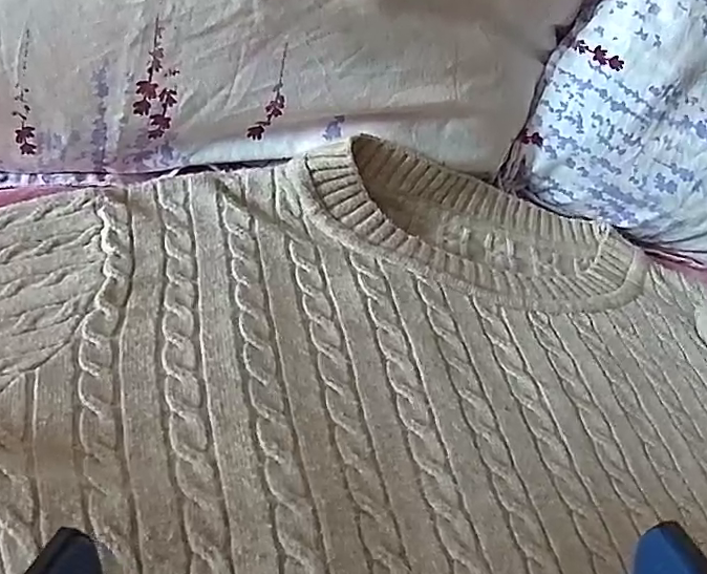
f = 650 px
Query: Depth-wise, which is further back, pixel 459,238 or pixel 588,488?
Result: pixel 459,238
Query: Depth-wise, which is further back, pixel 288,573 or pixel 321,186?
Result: pixel 321,186
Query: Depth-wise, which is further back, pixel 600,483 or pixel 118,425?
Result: pixel 600,483
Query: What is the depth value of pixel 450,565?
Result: 0.186 m
